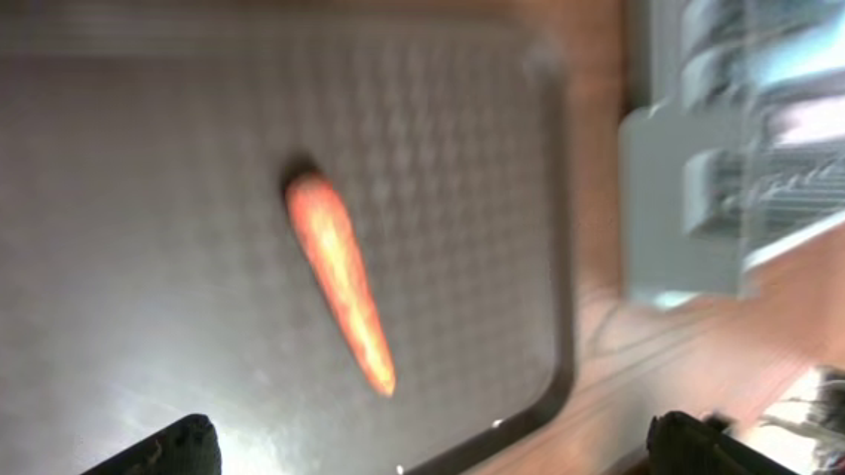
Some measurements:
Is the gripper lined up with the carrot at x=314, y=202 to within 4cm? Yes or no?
No
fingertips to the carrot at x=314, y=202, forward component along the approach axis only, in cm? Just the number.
15.6
